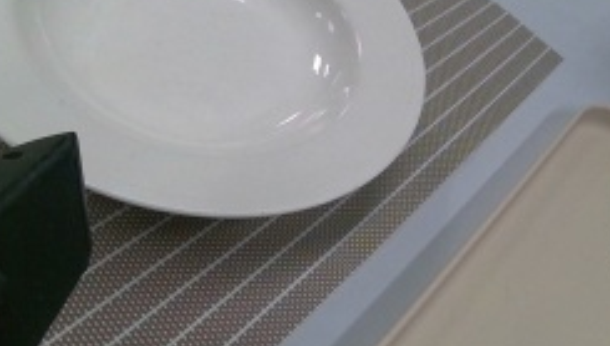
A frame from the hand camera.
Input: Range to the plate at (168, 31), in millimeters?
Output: 256 millimeters
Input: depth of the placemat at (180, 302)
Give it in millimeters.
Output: 195 millimeters
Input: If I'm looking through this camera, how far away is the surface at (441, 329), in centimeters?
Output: 22.1 centimeters
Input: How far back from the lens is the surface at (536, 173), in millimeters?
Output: 290 millimeters
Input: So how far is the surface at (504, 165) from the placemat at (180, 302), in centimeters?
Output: 18.8 centimeters
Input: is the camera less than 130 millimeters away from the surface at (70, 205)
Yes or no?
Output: Yes
